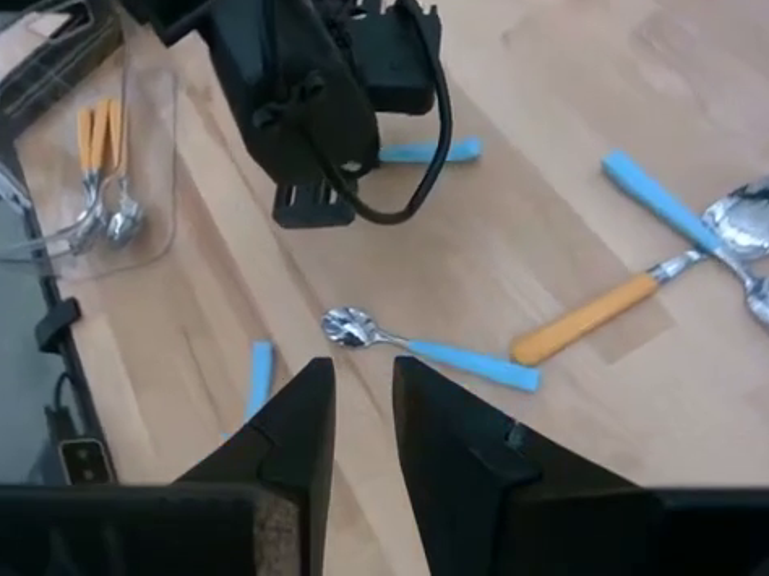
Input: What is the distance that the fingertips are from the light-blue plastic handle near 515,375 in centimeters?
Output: 26.2 centimetres
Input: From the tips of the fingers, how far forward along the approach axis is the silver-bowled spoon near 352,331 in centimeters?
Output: 25.9 centimetres
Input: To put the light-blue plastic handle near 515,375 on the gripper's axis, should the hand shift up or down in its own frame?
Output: down
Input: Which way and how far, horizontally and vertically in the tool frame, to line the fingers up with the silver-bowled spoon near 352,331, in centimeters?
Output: 2.1 centimetres right, 11.2 centimetres down
